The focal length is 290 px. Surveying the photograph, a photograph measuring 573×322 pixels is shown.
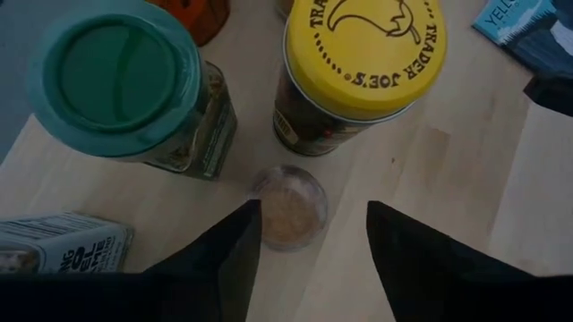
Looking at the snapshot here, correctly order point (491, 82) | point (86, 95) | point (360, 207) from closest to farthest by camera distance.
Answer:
1. point (86, 95)
2. point (360, 207)
3. point (491, 82)

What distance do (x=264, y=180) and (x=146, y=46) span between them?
0.11 metres

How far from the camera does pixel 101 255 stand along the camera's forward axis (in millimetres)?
143

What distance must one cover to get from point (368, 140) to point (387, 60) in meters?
0.27

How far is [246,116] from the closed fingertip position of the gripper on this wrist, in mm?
98

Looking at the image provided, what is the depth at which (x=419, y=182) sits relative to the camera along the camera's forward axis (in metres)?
0.34

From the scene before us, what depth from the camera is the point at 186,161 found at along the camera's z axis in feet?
0.35

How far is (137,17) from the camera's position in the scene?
0.08 meters

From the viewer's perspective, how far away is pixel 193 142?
0.330 ft

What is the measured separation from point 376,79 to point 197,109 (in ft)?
0.17

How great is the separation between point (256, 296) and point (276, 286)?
0.02 metres

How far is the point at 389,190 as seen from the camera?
34.0 cm

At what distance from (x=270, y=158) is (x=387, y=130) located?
211 mm

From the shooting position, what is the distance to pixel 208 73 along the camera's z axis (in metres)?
0.10

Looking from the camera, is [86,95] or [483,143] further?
[483,143]

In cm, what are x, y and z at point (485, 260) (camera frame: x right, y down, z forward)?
(4.3, 2.1, 6.3)

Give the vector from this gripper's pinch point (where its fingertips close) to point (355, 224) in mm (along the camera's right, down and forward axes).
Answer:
(67, 50, 223)

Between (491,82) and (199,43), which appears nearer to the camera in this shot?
(199,43)

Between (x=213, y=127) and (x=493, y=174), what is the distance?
0.37 metres

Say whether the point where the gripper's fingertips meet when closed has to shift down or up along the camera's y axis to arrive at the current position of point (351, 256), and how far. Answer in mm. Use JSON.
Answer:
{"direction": "down", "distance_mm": 86}

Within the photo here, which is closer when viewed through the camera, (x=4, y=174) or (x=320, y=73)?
(x=320, y=73)

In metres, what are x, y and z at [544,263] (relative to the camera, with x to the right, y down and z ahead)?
(0.312, 0.122, 0.350)

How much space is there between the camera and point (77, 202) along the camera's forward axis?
172mm

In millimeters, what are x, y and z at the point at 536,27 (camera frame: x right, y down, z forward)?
(321, -177, 372)

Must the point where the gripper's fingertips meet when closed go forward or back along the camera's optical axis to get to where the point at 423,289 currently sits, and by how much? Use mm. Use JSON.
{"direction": "back", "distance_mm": 40}

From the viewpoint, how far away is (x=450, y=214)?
344 mm

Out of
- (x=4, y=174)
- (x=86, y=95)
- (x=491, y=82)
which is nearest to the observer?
(x=86, y=95)
